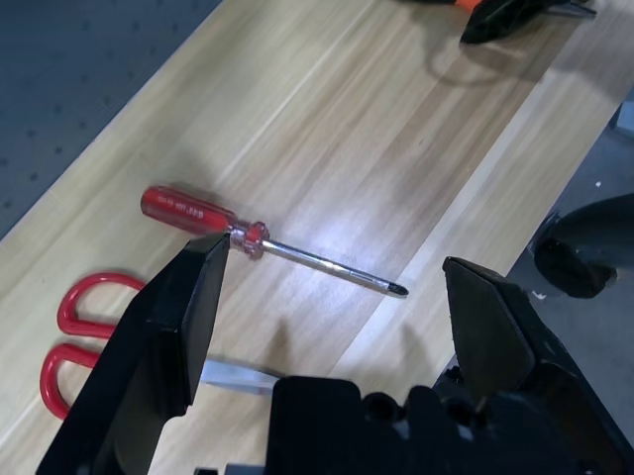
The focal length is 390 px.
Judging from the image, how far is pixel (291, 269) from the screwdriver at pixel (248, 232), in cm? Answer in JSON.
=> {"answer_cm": 3.7}
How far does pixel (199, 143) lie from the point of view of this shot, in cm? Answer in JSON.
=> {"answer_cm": 29.1}
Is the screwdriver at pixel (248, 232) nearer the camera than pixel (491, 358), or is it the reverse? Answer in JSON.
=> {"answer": "pixel (491, 358)"}
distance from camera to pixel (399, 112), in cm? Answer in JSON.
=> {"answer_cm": 26.6}
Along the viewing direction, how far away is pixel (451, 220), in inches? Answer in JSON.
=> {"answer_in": 9.5}
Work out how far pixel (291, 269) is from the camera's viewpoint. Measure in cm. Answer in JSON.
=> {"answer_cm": 25.4}
